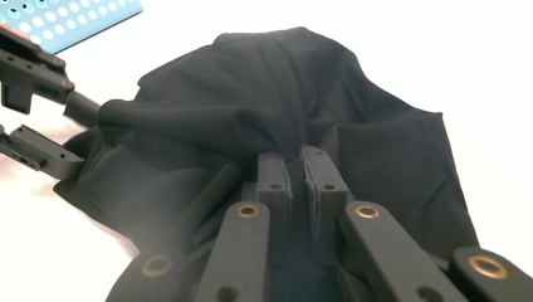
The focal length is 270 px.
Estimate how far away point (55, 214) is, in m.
0.18
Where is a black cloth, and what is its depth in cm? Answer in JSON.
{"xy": [269, 91], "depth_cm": 15.9}
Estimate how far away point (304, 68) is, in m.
0.17
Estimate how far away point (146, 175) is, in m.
0.15
